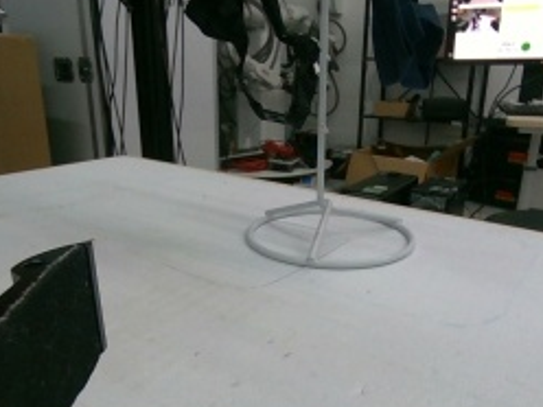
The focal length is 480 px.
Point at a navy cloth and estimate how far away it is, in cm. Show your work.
Location: (406, 20)
Opposite edges: (372, 35), (444, 30)
Size in the image = √((444 − 372)² + (35 − 30)²) = 72 px
Real size ≈ 4.2 cm
Depth = focal length × real size ÷ size in the image = 480 × 4.2 ÷ 72 = 28.0 cm
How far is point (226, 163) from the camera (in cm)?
304.7
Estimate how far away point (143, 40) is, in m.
1.380
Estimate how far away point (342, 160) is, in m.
3.212
